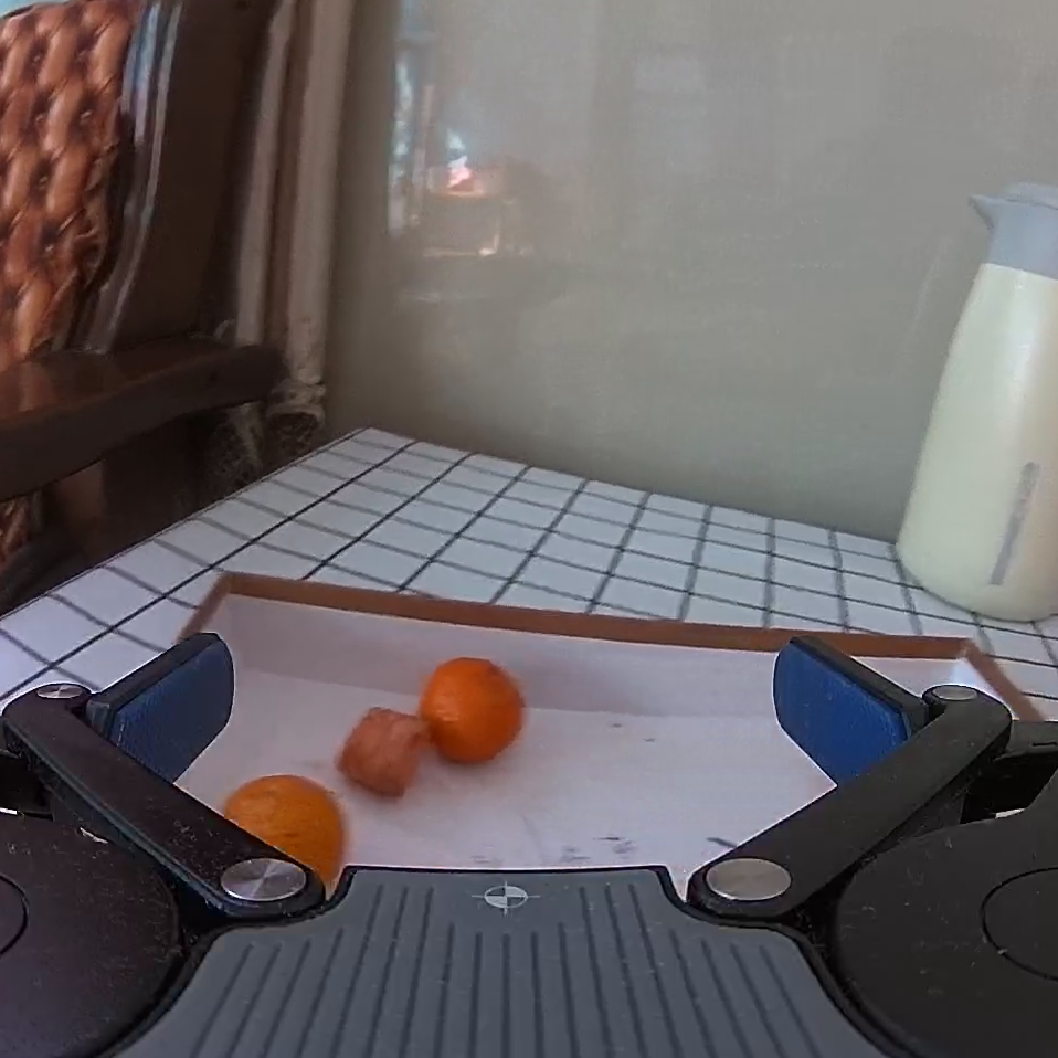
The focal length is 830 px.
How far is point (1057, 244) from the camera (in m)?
0.417
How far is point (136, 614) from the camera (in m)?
0.366
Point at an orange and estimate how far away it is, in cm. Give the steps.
Location: (473, 709)
Endpoints: (448, 660), (495, 755)
Size in pixels = √((495 − 448)² + (755 − 660)²) = 106 px
Actual size ≈ 4.0 cm
Depth = focal length × actual size / size in pixels = 830 × 4.0 / 106 = 31.3 cm
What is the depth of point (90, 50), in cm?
54.4
